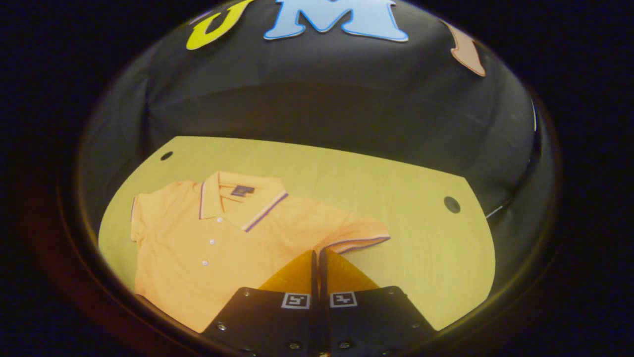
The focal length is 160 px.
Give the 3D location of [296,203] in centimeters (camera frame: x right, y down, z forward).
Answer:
(-3.6, 4.0, 26.3)

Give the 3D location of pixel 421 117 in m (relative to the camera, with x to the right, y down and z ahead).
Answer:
(0.258, -0.184, 0.300)

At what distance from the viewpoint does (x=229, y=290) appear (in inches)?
4.86

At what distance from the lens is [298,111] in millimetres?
367

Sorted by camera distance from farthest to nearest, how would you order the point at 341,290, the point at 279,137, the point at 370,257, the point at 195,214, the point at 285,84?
the point at 279,137 > the point at 285,84 > the point at 195,214 > the point at 370,257 > the point at 341,290

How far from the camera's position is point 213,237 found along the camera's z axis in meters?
0.188

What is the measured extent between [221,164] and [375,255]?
15.28 inches

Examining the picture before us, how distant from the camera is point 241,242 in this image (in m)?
0.188

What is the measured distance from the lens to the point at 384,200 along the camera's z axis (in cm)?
28.0

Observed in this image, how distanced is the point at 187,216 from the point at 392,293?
31.0cm

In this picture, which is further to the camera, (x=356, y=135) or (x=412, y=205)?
(x=356, y=135)

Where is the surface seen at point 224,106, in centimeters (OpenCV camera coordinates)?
(-29.0, -27.0, 37.8)

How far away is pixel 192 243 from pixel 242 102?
1.374ft

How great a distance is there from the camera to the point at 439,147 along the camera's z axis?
0.335 m

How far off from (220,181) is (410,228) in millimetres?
371

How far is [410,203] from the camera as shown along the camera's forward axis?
0.275 m

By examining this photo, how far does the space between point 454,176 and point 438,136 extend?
16.7 cm

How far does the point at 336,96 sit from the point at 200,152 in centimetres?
42.4

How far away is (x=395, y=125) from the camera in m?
0.338

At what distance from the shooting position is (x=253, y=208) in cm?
24.3

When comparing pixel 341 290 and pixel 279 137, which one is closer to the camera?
pixel 341 290

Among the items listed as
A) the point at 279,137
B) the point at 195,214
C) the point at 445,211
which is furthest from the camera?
the point at 279,137

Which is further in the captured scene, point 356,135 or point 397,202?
point 356,135
